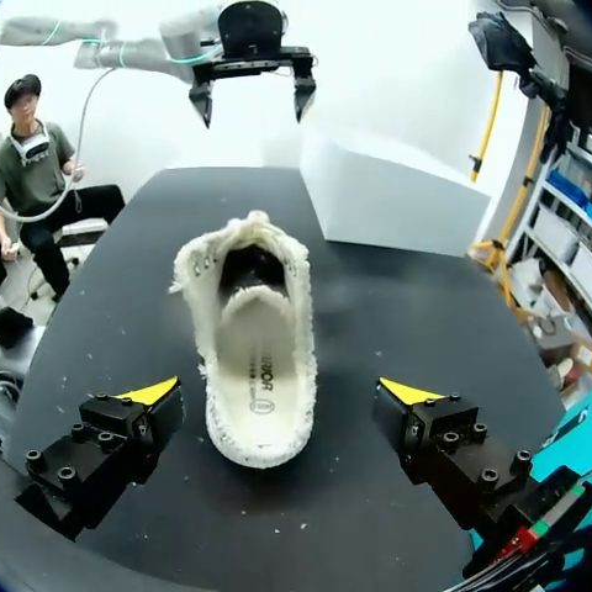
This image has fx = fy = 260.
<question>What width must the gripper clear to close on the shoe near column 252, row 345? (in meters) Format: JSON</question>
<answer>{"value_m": 0.075}</answer>
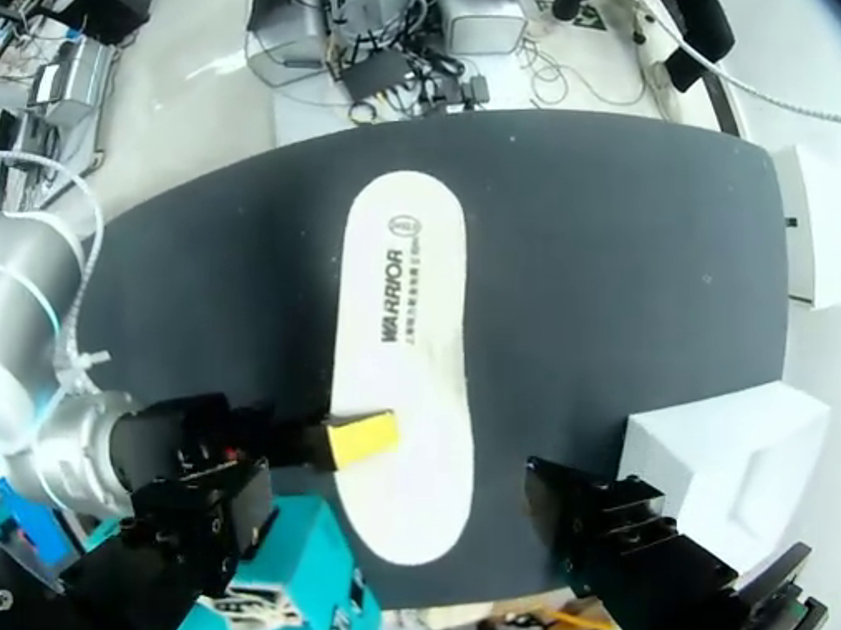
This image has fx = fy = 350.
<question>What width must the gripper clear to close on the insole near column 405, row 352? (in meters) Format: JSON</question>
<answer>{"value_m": 0.071}</answer>
